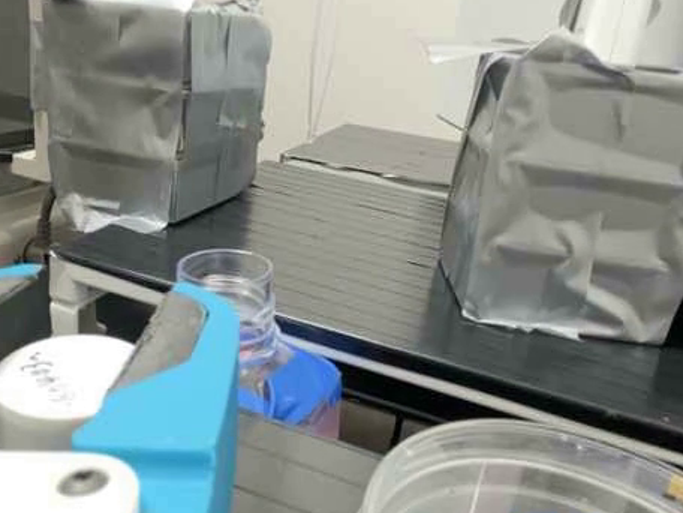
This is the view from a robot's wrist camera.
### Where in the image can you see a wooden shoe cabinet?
The camera can't see the wooden shoe cabinet from here.

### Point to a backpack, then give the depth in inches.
I don't see any backpack in this image.

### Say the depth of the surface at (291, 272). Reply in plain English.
Looking through the camera, the surface at (291, 272) is about 12.7 in away.

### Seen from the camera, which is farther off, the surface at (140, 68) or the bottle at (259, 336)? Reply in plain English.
Between the surface at (140, 68) and the bottle at (259, 336), the more distant from the lens is the surface at (140, 68).

